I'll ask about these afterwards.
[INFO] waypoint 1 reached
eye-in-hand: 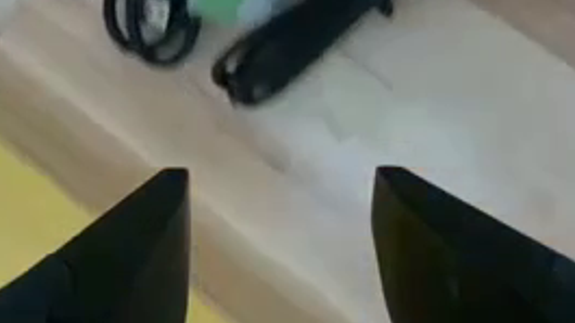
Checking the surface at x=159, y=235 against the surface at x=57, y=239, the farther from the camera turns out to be the surface at x=57, y=239.
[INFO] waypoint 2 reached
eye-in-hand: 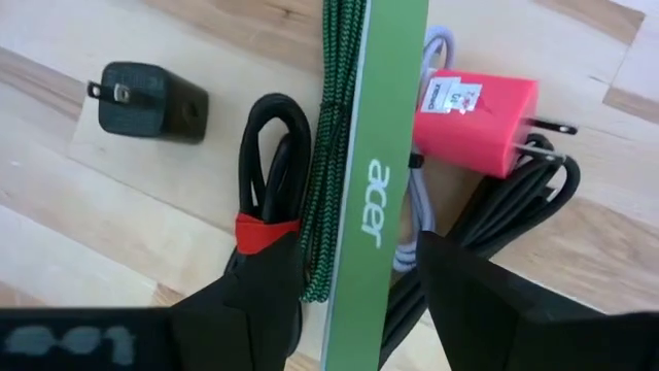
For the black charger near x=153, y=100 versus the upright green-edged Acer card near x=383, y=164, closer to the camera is the upright green-edged Acer card.
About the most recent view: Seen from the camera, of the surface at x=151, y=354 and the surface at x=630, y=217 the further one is the surface at x=630, y=217.
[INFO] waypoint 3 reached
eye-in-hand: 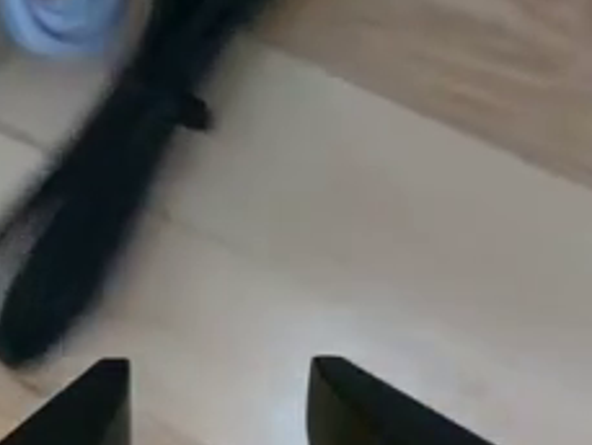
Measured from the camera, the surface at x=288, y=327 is 18.6 centimeters away.
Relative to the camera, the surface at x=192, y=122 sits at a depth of 17.5 centimeters.
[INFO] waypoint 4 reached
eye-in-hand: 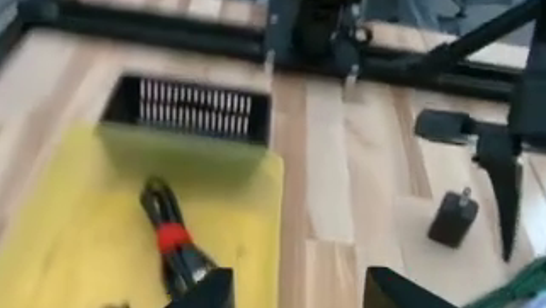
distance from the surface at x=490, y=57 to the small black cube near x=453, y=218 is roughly 42.9 centimeters
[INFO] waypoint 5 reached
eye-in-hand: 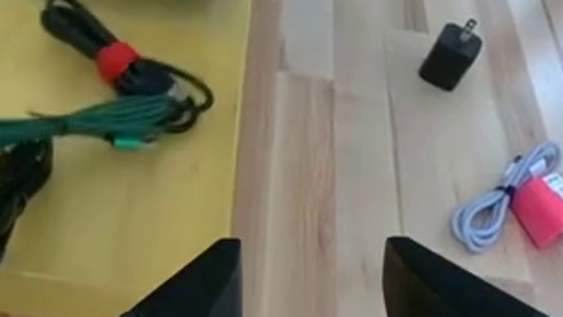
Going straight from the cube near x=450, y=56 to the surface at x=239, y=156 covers 18.6 centimeters.
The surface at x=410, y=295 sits 9.1 centimeters from the camera.
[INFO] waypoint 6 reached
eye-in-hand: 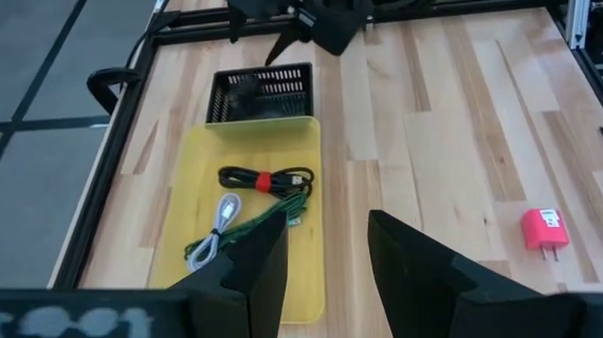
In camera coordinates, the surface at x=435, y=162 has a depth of 47.1 centimeters.
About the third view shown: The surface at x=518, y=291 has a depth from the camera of 17.7 centimeters.
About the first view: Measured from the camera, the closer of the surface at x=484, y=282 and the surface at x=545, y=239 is the surface at x=484, y=282.
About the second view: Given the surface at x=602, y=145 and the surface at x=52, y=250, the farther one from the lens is the surface at x=52, y=250.
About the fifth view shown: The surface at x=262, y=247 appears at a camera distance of 36.1 centimeters.
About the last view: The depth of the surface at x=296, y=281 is 41.3 centimeters.
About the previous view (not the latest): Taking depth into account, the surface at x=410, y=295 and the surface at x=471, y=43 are 40.5 centimeters apart.
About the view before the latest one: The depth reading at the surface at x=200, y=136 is 39.8 centimeters.
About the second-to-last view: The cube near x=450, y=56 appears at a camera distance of 46.1 centimeters.
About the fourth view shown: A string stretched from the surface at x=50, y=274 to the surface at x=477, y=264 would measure 37.0 centimeters.
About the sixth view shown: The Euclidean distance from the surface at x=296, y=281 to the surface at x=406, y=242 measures 35.4 centimeters.
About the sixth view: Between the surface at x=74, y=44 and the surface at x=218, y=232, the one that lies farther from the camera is the surface at x=74, y=44.
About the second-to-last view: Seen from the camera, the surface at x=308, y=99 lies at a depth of 44.3 centimeters.
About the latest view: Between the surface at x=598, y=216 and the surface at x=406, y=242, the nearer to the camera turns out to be the surface at x=406, y=242.
